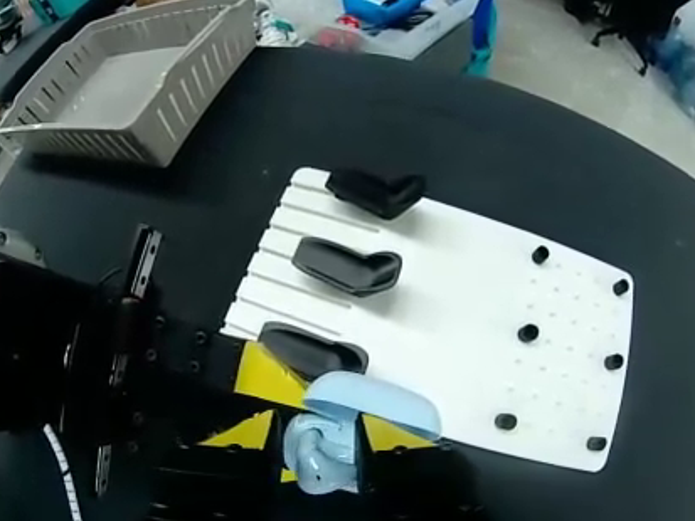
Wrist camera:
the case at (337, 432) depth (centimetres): 10.8
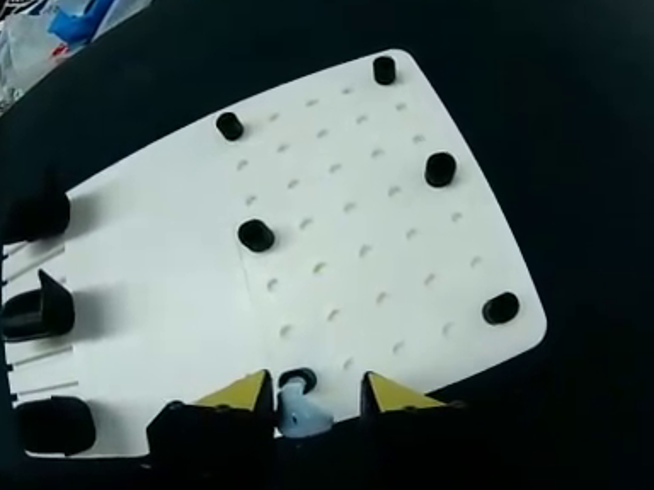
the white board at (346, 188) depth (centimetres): 15.2
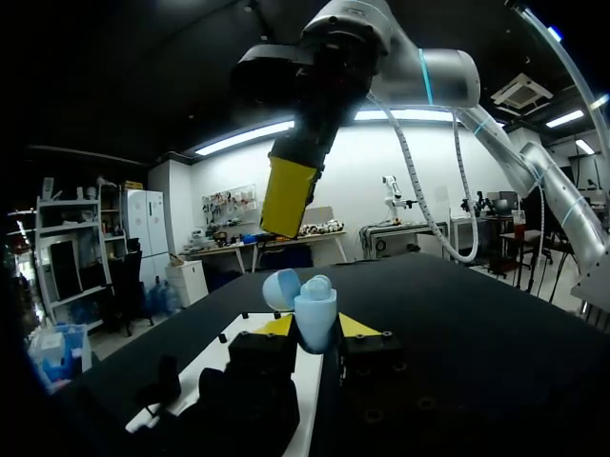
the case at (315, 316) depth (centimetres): 10.1
